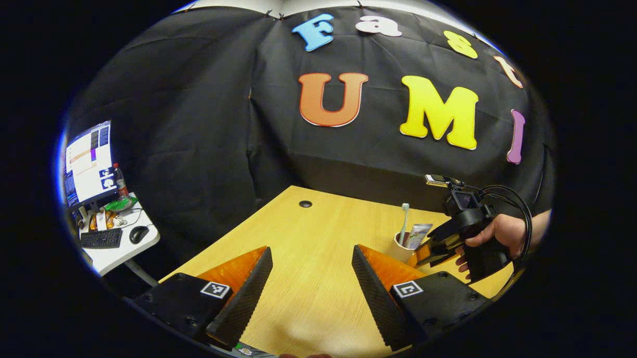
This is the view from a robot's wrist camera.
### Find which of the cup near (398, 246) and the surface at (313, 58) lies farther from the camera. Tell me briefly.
My answer is the surface at (313, 58).

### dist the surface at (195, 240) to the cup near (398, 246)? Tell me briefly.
Somewhere around 31.3 inches.

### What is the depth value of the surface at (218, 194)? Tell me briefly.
I'd say 24.9 inches.

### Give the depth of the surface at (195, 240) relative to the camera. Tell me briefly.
Maybe 21.6 inches.

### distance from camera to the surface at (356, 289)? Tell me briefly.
Close to 10.5 inches.

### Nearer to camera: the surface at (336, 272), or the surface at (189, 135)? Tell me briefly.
That's the surface at (336, 272).

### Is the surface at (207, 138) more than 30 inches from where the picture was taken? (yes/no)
No

